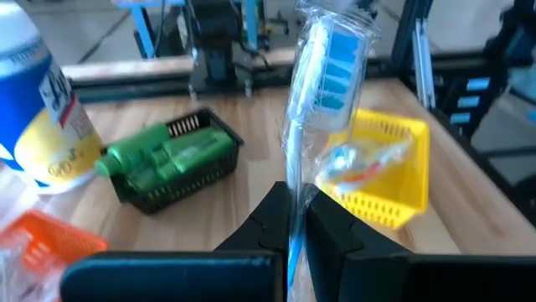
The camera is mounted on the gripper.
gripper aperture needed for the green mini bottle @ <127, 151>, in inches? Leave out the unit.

1.4

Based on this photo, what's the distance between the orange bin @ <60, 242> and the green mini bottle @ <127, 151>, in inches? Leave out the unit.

4.5

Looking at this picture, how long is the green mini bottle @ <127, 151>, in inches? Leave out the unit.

3.7

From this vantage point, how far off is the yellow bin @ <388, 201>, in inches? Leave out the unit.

10.5

